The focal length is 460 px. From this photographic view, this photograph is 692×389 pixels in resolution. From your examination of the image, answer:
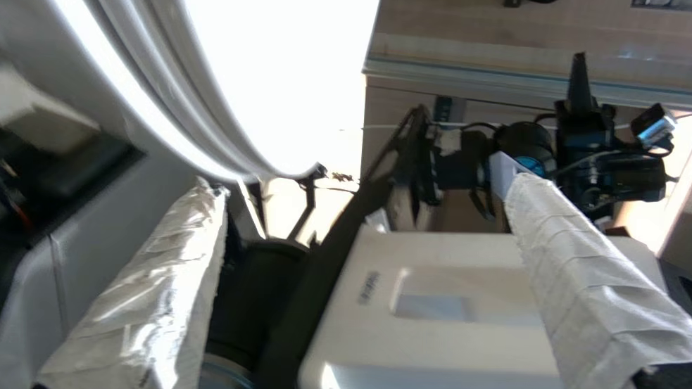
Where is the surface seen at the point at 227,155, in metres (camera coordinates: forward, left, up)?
(0.225, 0.059, 0.019)

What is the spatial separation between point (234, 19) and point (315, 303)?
0.282m

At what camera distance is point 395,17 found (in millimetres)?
1714

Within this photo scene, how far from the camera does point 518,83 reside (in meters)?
1.235

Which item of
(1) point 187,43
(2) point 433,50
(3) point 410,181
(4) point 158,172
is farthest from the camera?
(2) point 433,50

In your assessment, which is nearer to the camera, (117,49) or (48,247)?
(117,49)

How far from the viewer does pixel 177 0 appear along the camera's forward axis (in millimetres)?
140

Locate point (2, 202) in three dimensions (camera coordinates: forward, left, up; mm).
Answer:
(382, 299, -7)

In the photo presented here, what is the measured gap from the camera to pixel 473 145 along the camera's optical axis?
2.204 ft

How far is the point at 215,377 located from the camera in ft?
1.353

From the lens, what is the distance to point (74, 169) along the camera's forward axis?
0.410 metres

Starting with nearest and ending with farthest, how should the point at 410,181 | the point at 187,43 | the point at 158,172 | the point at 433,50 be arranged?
the point at 187,43
the point at 158,172
the point at 410,181
the point at 433,50

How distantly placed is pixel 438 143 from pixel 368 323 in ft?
1.214

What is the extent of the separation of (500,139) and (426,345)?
1.313ft

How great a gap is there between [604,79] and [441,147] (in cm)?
72.8

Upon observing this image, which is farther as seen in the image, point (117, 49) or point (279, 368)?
point (279, 368)

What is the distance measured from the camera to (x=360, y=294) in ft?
1.328

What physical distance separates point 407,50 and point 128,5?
122.2cm

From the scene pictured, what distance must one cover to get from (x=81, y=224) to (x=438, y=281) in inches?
12.58

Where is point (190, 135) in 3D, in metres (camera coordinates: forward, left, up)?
(0.208, 0.072, 0.027)

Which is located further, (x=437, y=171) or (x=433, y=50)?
(x=433, y=50)

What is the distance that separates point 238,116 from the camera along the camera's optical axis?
0.631ft

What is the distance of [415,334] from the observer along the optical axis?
0.362 meters
